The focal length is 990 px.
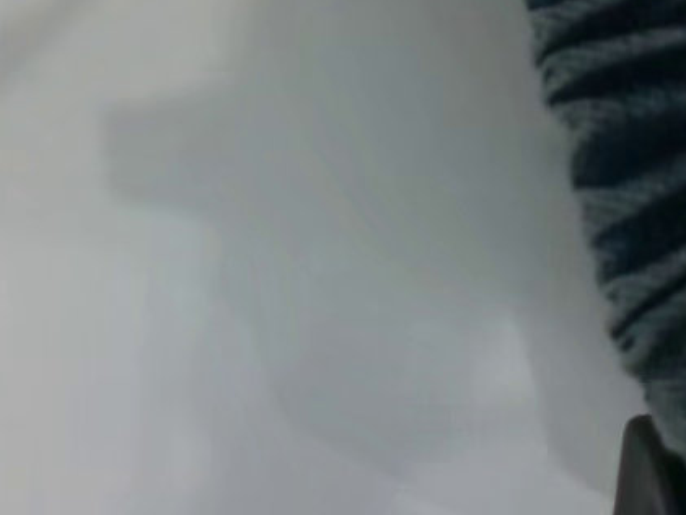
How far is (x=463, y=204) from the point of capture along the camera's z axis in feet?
0.568

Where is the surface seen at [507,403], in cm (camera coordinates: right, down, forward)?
(3.0, 2.7, 18.4)

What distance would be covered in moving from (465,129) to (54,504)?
10.3 centimetres

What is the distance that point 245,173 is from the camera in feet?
0.558

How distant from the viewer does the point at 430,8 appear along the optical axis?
0.535 feet

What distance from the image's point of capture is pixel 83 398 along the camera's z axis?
181 millimetres

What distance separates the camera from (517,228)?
0.574ft

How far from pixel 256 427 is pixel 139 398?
22 millimetres

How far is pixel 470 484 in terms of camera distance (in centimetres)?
18.9

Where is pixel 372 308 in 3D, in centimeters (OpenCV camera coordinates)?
(0.5, 0.9, 17.8)

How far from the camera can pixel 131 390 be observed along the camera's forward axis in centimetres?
18.0

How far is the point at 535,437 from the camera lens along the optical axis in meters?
0.187

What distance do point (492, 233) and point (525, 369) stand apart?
2.7cm

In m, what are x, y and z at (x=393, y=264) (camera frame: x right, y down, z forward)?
(0.009, 0.001, 0.176)

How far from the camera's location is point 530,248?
0.578ft
